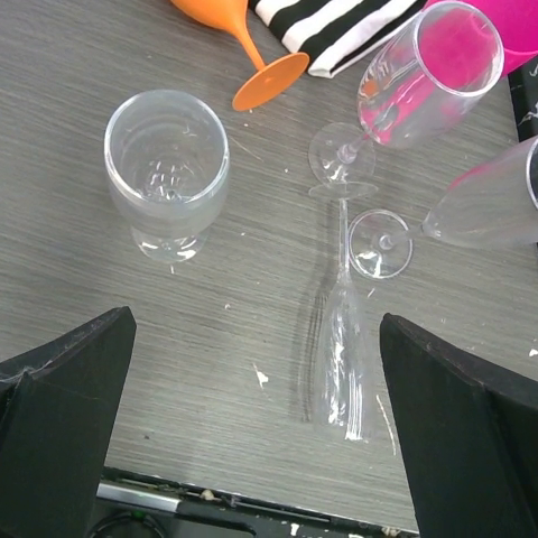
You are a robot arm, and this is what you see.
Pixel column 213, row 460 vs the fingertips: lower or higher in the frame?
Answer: lower
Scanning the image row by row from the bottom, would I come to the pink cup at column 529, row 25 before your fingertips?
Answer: no
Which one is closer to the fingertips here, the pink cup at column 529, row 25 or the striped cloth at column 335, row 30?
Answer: the pink cup
